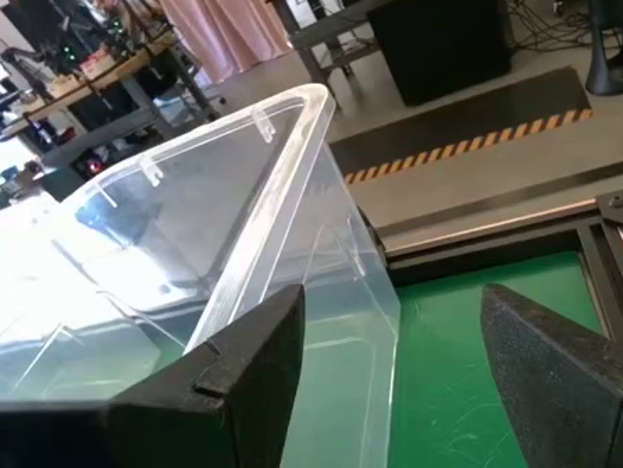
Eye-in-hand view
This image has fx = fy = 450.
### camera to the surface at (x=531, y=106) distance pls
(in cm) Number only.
195

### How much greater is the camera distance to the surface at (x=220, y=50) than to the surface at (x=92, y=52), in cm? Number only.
104

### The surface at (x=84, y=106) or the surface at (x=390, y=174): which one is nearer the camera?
surface at (x=390, y=174)

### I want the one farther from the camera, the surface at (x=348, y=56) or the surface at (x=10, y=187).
surface at (x=10, y=187)

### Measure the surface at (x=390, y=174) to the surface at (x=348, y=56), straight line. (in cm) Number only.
136

